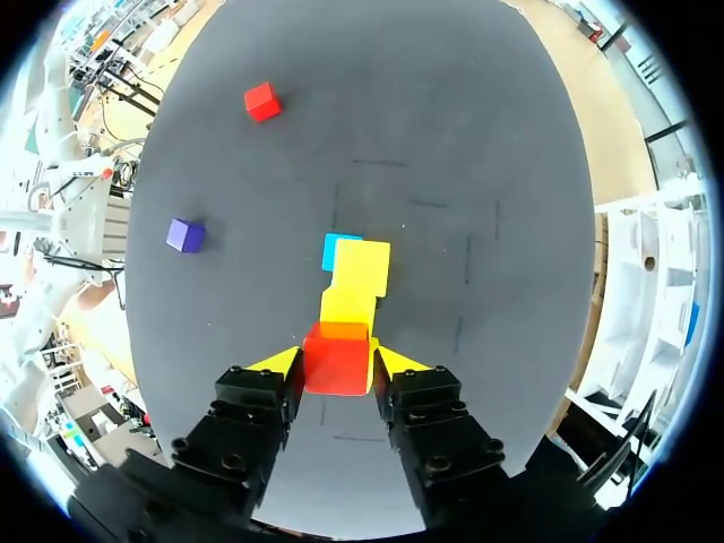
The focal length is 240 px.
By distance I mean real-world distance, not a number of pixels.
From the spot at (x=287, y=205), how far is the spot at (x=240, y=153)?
Approx. 91 mm.
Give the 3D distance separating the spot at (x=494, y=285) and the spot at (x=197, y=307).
Approx. 326 mm.
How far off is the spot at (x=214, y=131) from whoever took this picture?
Approx. 233 mm.
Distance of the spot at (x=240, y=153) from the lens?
Approx. 229 mm.
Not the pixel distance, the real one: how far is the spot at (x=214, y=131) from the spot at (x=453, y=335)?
Approx. 358 mm.
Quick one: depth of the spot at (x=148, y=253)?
Approx. 248 mm.
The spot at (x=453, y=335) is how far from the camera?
Approx. 211 mm.
